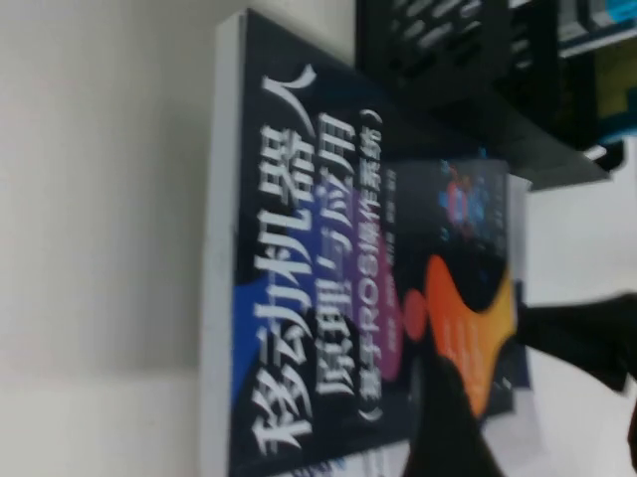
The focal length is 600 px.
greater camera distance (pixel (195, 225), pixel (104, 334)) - Pixel (195, 225)
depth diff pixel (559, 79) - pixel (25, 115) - 15.4 cm
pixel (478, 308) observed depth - 35.0 cm
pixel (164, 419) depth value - 25.5 cm
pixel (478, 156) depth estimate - 36.8 cm
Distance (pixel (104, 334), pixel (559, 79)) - 31.5 cm
